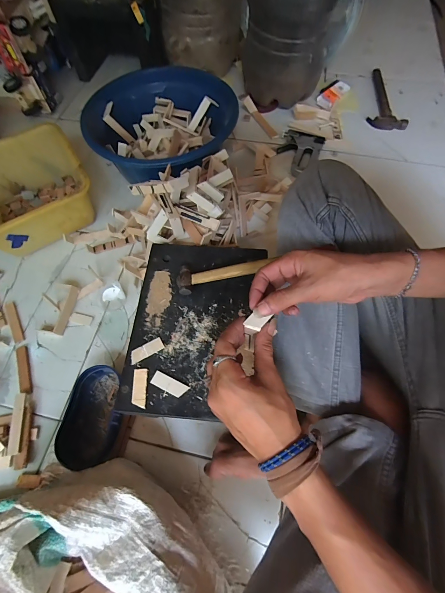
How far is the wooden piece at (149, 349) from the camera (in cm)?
41.3
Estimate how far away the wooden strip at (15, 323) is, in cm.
58.7
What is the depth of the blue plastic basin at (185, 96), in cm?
68.7
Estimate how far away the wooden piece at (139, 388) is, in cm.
39.1
